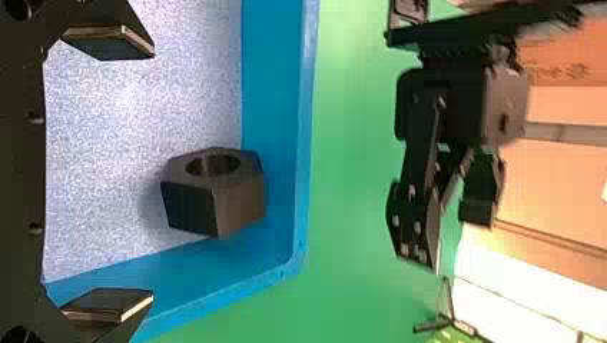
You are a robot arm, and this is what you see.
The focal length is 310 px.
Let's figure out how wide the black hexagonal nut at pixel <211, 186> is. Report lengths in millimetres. 94 millimetres
